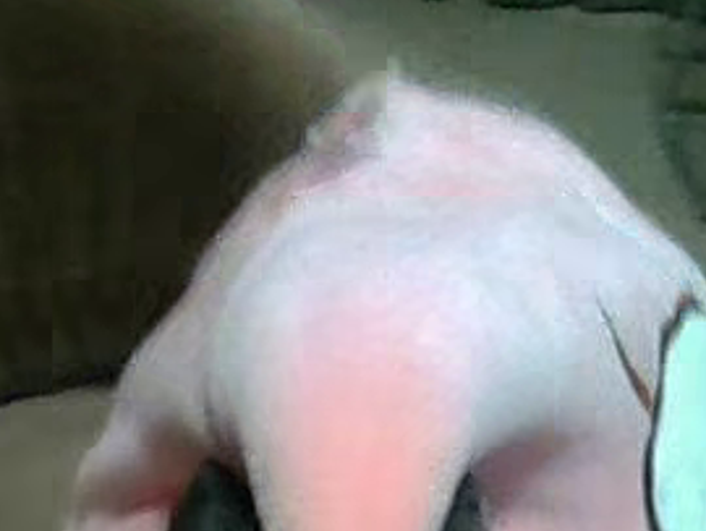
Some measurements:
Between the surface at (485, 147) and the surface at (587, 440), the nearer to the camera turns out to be the surface at (587, 440).
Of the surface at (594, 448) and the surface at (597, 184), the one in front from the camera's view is the surface at (594, 448).
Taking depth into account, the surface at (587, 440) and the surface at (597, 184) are 3.0 in apart.
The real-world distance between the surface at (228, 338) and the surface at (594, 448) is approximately 2.2 in.
